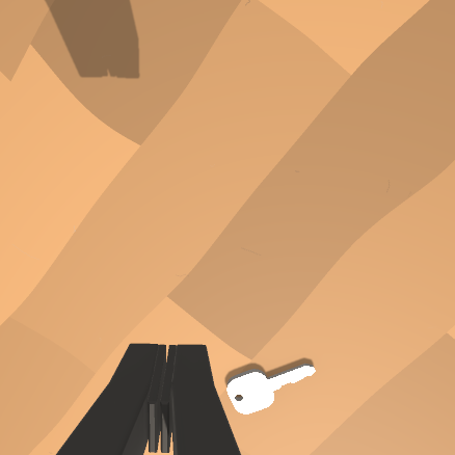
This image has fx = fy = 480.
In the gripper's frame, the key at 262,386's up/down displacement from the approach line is 2.2 in down.
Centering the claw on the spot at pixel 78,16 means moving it 1.6 in to the left and 4.3 in up.
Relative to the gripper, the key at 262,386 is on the right.
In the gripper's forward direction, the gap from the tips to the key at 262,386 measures 3.1 in.
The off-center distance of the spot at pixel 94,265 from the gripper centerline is 1.6 in to the left.
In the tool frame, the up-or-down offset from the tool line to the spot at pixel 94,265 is 0.1 in up.
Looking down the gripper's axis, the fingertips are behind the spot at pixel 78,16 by 3.3 in.
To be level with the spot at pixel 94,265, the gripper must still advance 3.3 in.
